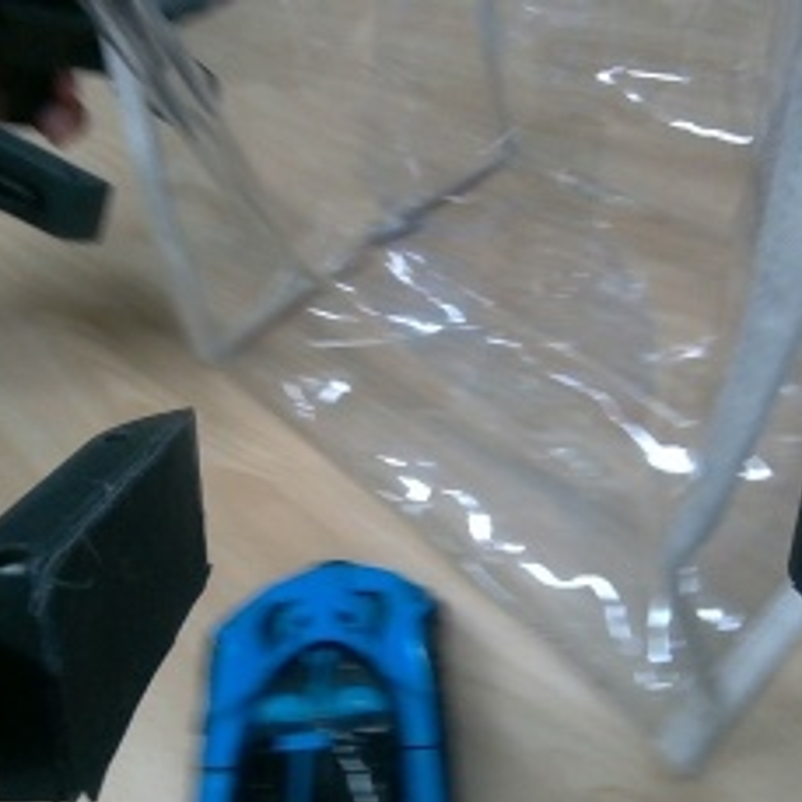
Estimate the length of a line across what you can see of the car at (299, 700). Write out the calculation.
Real size ~ 6.3 cm
Edge pixels: (208, 700), (439, 700)
Size in pixels = 439 - 208 = 231 px
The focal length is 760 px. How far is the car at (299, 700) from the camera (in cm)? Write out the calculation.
Distance from the camera = focal length * real size / size in pixels = 760 * 6.3 / 231 = 20.7 cm
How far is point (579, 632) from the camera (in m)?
0.226
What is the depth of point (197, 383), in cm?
32.6
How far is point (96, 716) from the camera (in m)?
0.071
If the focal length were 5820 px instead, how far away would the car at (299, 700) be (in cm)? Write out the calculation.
Distance from the camera = focal length * real size / size in pixels = 5820 * 6.3 / 231 = 158.7 cm
